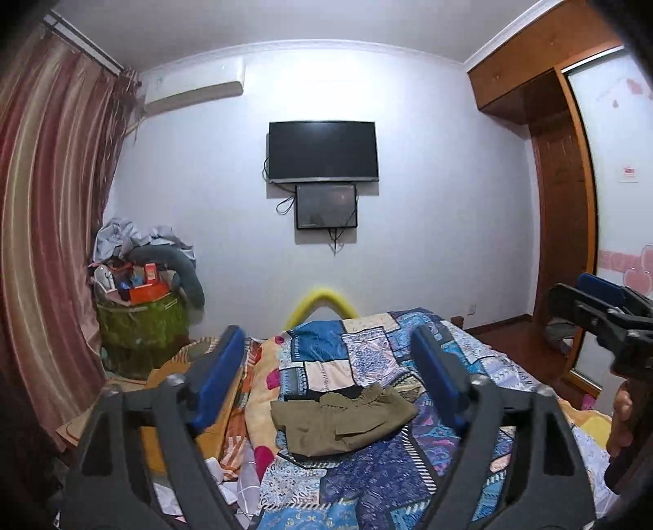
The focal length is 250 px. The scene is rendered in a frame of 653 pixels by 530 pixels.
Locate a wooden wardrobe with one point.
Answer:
(567, 228)

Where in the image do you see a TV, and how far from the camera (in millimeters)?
(323, 151), 1546 millimeters

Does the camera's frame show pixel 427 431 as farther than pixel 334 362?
No

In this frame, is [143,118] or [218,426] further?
[143,118]

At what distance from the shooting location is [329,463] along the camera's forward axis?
42.0 cm

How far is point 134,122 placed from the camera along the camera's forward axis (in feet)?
4.589

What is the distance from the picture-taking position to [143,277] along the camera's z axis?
1.253 m

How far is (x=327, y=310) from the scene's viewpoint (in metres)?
1.748

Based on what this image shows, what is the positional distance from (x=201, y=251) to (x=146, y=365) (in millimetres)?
909

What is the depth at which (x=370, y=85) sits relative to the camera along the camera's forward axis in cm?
156.5

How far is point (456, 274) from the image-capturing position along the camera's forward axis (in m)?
1.846

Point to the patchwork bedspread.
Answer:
(367, 481)

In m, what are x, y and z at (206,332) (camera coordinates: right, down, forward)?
(-0.922, 0.529, 1.695)

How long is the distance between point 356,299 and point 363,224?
54.1 centimetres

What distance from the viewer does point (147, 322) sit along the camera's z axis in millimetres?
1177

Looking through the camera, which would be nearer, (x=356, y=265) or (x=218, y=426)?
(x=218, y=426)

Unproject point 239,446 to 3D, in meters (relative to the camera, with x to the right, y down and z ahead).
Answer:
(-0.228, 0.476, 0.490)

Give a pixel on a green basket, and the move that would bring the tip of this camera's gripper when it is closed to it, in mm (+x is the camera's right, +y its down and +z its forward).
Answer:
[141, 322], offset (-1121, 325, 1038)

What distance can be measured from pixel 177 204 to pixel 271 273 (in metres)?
0.877

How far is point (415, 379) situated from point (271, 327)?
131.0 centimetres

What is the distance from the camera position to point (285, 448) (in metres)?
0.425

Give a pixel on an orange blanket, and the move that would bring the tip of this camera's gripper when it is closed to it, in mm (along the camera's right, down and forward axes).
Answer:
(229, 408), offset (-288, 390, 469)
